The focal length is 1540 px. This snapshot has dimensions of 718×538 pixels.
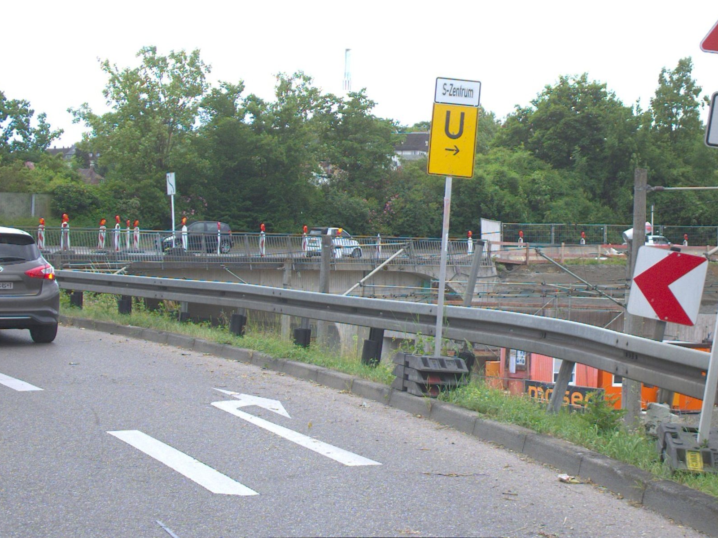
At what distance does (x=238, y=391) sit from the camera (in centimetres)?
1460

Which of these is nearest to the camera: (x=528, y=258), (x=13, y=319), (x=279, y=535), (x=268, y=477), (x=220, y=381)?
(x=279, y=535)

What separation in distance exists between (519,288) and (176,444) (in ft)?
197

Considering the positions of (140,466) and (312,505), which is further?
(140,466)

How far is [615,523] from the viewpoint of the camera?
8.11m

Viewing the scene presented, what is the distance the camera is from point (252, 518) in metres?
8.22

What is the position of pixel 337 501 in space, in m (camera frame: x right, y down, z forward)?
(-0.12, 1.31, 8.73)

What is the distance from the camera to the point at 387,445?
1099 cm

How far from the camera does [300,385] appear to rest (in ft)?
49.6

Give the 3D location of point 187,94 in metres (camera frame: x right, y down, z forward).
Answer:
(-8.83, -8.91, 79.16)

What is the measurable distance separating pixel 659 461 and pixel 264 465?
2.54 metres

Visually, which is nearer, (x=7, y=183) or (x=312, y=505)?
(x=312, y=505)

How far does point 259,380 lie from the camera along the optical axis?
611 inches

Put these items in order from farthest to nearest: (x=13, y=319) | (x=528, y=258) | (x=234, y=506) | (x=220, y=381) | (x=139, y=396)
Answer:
(x=528, y=258) > (x=13, y=319) > (x=220, y=381) > (x=139, y=396) > (x=234, y=506)

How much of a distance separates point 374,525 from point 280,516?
1.86 ft

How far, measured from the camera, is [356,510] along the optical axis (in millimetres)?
8465

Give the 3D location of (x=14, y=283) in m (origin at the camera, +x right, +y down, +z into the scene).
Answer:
(-4.16, 0.18, 18.61)

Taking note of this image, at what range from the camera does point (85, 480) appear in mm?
9427

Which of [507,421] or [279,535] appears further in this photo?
[507,421]

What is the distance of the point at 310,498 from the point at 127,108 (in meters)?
72.2

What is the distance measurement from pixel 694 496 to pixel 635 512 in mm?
353

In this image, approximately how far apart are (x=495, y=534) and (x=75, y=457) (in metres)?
3.68

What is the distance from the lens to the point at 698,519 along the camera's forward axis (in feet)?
26.1
